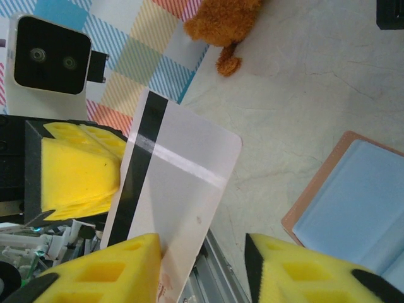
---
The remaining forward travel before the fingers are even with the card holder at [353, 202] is 3.1 inches.
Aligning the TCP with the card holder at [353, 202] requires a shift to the right.
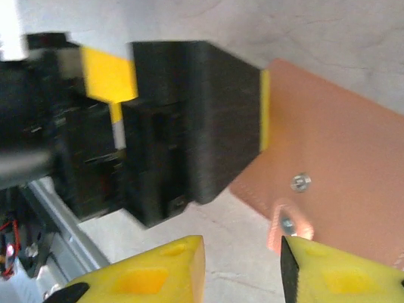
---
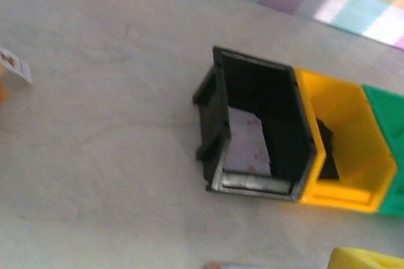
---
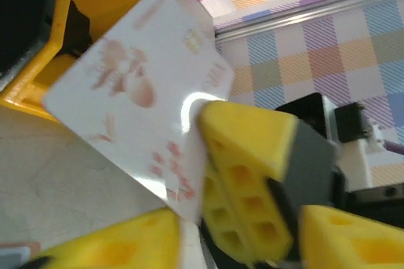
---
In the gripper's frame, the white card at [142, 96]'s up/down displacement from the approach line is 1.2 inches up.
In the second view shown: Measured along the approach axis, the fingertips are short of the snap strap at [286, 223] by 1.5 inches.
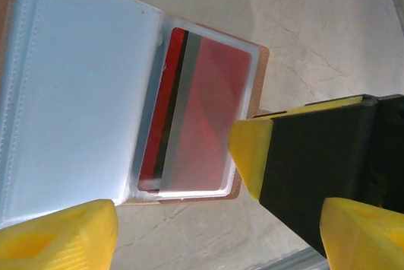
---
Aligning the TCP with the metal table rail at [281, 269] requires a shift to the right.
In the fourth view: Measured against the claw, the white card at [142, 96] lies left.
